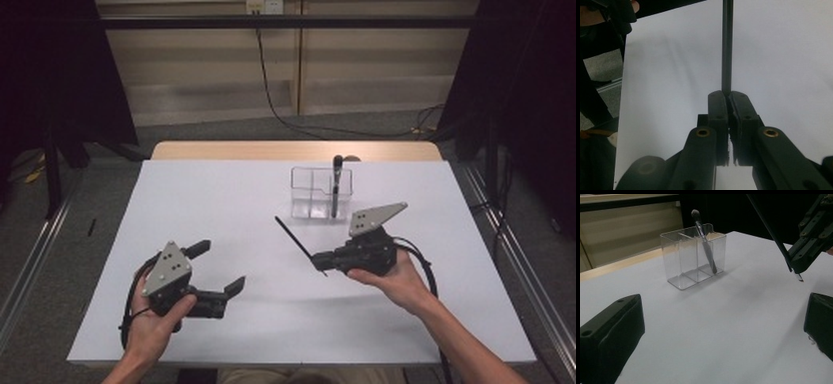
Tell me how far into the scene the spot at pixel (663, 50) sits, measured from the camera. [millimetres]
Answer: 341
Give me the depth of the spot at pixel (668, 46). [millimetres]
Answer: 348
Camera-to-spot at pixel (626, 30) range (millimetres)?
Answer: 262
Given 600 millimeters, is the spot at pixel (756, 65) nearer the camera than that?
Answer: Yes
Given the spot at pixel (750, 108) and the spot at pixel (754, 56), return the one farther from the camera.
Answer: spot at pixel (754, 56)
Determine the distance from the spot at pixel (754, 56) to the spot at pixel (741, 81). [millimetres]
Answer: 59
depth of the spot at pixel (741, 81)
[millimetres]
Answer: 254
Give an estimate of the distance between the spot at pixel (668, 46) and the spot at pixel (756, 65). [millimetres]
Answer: 183
